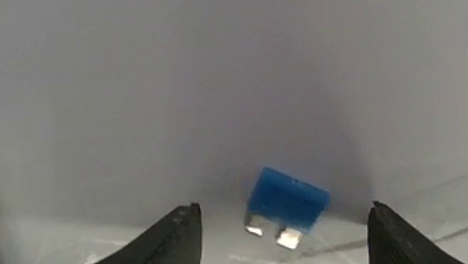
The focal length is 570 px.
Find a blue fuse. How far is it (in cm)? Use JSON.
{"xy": [285, 202], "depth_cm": 15.2}
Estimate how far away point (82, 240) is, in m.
0.15
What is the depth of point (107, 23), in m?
0.14
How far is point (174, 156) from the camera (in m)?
0.15
